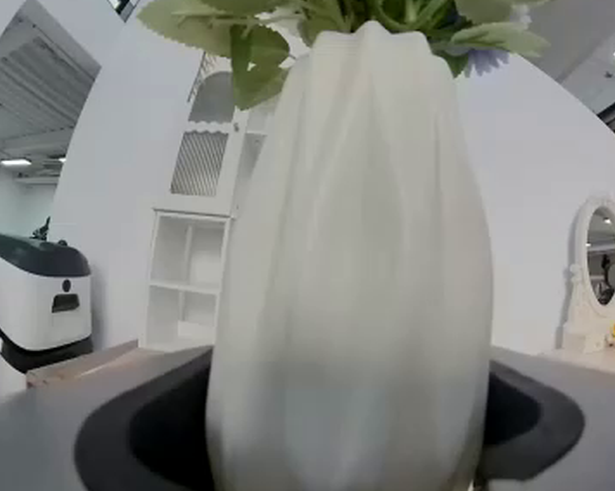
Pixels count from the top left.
Operator: Of the two, pixel (130, 12) and pixel (493, 170), which one is farther back?
Robot: Pixel (130, 12) sits farther back.
Operator: How far back from the lens is pixel (152, 114)?
Robot: About 1.22 m.
Operator: Pixel (541, 114) further away than pixel (154, 85)?
Robot: no
Operator: Estimate the true distance between pixel (493, 170) and pixel (541, 114).
Robot: About 0.46 m, straight-line.
